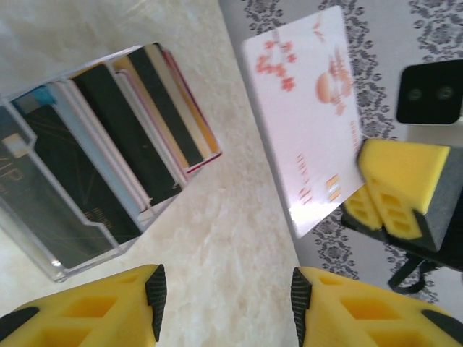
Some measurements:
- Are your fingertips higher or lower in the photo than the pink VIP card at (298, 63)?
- Lower.
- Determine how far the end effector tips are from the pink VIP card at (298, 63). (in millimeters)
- 83 millimetres.
